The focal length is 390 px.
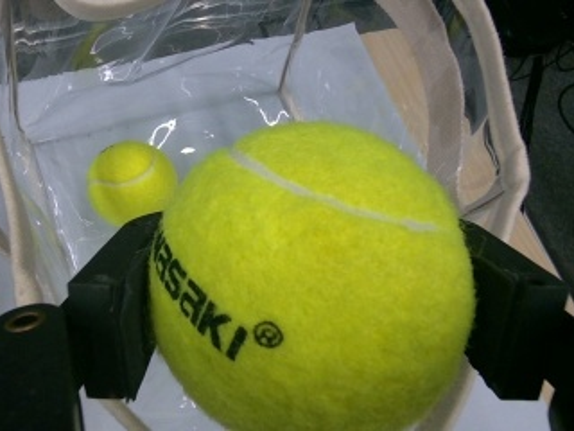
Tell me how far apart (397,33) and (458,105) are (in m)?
0.305

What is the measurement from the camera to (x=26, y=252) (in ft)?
0.327

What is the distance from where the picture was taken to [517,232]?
1.364 feet

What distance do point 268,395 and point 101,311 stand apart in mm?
32

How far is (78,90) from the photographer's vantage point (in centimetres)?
33.9

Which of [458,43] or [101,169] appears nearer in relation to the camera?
[458,43]

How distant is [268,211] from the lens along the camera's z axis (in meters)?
0.065

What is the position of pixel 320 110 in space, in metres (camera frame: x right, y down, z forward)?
(0.033, -0.105, 0.391)

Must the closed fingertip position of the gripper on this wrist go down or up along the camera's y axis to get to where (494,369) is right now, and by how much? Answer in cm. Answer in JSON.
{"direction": "down", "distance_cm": 2.3}

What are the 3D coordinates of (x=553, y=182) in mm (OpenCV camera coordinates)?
(825, -103, 1252)

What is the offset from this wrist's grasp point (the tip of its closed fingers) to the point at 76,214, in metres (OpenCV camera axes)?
(-0.175, -0.007, 0.197)

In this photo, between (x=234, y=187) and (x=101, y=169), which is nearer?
(x=234, y=187)

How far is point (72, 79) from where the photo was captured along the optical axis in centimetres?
34.1

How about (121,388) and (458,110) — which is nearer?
(121,388)

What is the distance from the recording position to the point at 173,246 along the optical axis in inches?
2.77

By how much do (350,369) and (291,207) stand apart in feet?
0.087

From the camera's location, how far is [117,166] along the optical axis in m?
0.268

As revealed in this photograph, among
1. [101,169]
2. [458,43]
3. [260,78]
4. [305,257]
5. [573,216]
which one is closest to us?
[305,257]

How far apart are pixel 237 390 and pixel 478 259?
0.055 meters

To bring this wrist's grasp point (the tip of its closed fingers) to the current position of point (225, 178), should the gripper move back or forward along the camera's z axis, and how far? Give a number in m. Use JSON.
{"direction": "back", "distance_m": 0.042}

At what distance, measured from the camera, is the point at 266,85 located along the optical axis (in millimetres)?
386

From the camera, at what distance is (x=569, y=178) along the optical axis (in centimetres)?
126.7

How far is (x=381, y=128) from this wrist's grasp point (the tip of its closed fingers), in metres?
0.317

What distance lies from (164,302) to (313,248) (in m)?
0.030

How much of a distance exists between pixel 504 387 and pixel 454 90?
0.164m

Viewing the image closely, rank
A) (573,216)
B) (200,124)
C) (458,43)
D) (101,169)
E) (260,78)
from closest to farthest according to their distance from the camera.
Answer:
(458,43) < (101,169) < (200,124) < (260,78) < (573,216)

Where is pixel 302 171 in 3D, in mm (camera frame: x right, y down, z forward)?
(3, -8, 69)
